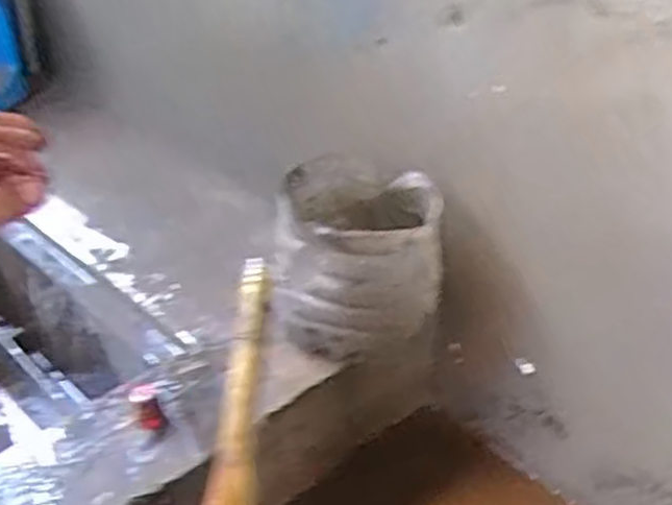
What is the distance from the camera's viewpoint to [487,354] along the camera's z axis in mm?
918

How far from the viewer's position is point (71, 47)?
1.532 metres

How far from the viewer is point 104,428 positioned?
29.44 inches

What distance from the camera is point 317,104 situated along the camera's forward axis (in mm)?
1048

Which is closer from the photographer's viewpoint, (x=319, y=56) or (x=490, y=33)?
(x=490, y=33)

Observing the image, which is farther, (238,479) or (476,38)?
(476,38)

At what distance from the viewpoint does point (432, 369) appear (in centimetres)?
94.2

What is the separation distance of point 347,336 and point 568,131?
0.275 metres

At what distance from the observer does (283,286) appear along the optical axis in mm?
793

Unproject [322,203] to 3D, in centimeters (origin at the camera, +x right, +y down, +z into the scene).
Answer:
(-1.5, -5.3, 89.4)

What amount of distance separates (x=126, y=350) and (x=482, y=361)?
399 millimetres

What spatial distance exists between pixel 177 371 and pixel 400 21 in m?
0.406

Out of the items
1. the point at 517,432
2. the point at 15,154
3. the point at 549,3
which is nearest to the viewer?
the point at 15,154

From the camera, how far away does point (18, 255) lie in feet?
3.459

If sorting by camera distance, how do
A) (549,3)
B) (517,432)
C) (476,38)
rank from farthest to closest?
1. (517,432)
2. (476,38)
3. (549,3)

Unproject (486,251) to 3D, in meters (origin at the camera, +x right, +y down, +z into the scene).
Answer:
(0.158, -0.001, 0.863)

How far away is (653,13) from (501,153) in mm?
215

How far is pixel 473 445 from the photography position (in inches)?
37.01

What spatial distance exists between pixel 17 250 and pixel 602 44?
2.469ft

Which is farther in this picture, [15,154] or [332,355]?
[332,355]

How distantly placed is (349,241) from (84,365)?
520 mm

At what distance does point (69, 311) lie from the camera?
3.273 feet

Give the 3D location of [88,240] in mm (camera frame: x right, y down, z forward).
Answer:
(-312, -15, 1041)
